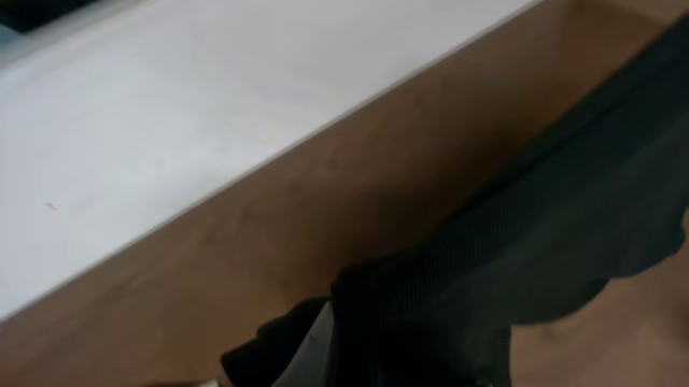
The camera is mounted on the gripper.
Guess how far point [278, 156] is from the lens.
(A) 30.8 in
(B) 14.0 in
(A)

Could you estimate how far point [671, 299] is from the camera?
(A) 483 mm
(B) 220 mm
(A)

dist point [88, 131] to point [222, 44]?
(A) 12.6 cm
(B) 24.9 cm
(B)

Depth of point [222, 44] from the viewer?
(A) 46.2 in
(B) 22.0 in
(B)

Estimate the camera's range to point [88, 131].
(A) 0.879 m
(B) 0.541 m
(B)

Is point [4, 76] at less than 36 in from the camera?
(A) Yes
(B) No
(A)

